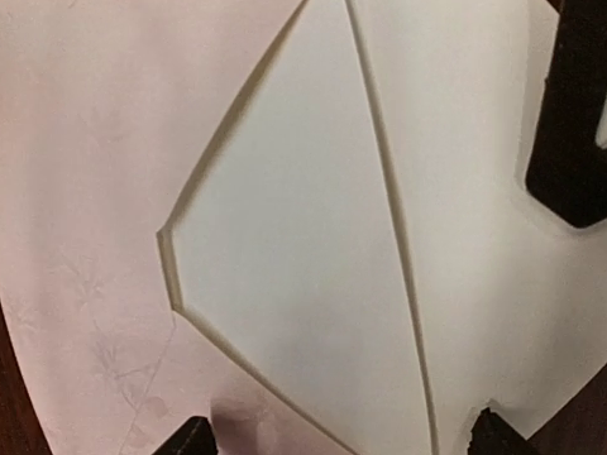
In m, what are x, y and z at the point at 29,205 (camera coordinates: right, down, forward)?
(-0.075, -0.005, 0.101)

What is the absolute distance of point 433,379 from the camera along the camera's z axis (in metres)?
0.095

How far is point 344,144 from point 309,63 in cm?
1.9

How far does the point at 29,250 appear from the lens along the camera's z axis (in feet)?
0.339

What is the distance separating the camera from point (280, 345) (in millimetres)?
98

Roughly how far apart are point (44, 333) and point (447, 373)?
110mm

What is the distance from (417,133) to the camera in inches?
3.34

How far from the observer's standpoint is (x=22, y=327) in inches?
4.28

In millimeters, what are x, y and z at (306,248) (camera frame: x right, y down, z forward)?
(1, 5, 93)

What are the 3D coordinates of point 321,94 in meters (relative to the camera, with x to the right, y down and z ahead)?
(0.004, -0.028, 0.086)

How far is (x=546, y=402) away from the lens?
9.3 centimetres

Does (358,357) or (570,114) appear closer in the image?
(570,114)

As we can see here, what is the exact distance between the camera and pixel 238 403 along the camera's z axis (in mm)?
103

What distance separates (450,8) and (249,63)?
0.147ft

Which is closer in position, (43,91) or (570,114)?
(570,114)

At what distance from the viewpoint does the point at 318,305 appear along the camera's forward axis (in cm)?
9.5

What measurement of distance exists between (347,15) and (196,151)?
44 mm

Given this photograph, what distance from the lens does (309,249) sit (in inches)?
3.66

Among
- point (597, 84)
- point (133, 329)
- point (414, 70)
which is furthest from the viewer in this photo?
point (133, 329)

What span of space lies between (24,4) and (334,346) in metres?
0.123

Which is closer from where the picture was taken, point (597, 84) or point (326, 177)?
point (597, 84)

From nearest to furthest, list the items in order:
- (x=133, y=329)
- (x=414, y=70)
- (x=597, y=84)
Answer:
(x=597, y=84), (x=414, y=70), (x=133, y=329)
